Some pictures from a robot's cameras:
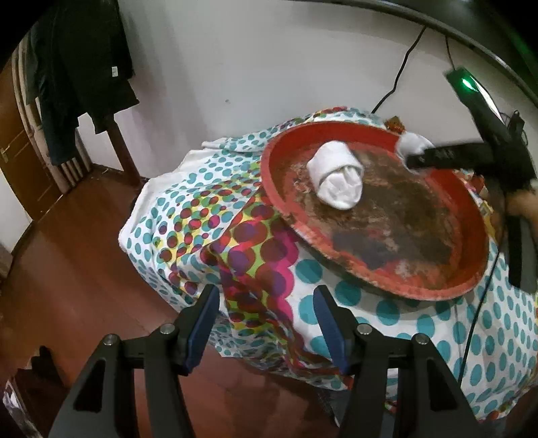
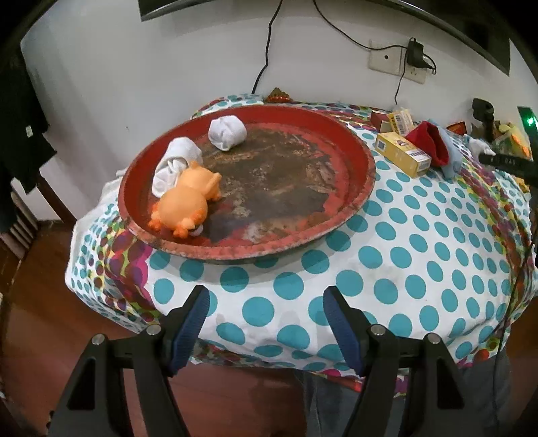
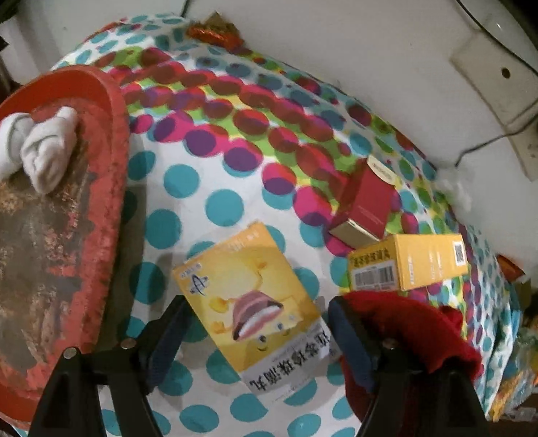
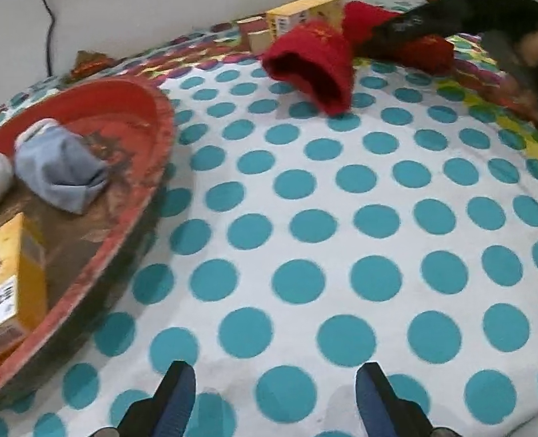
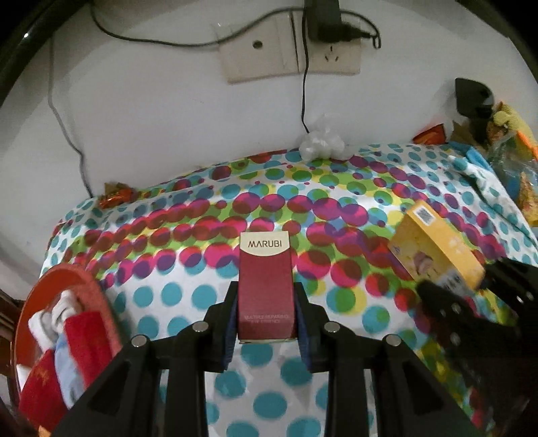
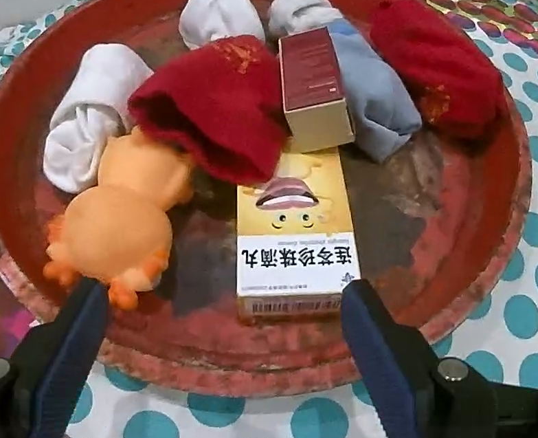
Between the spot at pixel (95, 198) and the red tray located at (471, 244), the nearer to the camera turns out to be the spot at pixel (95, 198).
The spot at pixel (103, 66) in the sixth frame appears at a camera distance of 20 cm.
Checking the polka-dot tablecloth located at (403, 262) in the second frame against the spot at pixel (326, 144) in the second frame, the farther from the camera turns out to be the spot at pixel (326, 144) in the second frame.
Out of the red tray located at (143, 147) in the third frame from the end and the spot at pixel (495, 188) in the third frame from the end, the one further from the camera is the red tray located at (143, 147) in the third frame from the end.
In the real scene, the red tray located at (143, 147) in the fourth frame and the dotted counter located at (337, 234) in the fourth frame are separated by 17 cm, point to point.
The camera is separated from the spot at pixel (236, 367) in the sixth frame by 18 cm.
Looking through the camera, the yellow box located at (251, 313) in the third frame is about 9 cm away.
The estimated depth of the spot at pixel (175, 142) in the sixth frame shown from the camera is 19 cm.
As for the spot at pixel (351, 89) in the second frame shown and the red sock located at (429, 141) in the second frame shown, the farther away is the spot at pixel (351, 89) in the second frame shown.
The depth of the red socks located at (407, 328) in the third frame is 7 cm.
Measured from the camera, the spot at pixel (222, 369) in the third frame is 11 cm away.
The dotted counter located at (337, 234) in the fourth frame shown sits 17 cm from the camera.
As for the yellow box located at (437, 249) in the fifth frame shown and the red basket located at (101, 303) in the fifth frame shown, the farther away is the red basket.
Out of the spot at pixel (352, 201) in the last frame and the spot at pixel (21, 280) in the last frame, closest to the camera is the spot at pixel (21, 280) in the last frame.
